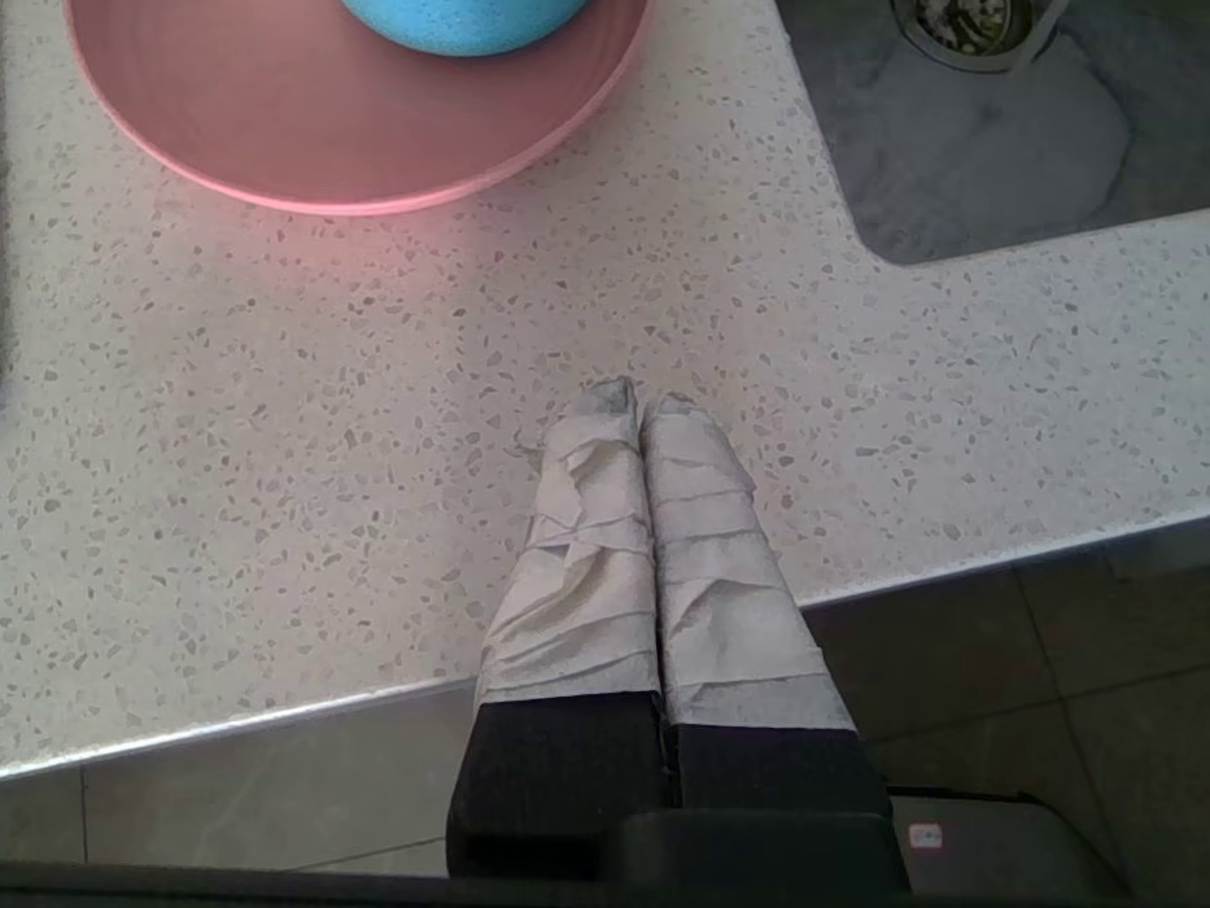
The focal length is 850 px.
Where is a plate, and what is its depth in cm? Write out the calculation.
Position in the image: (300, 129)
Opposite edges: (96, 95), (608, 95)
Apparent size = 608 - 96 = 512 px
Actual size ≈ 16.5 cm
Depth = focal length · actual size / apparent size = 850 · 16.5 / 512 = 27.4 cm
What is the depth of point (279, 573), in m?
0.26
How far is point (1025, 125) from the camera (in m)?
0.30
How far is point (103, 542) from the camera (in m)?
0.27
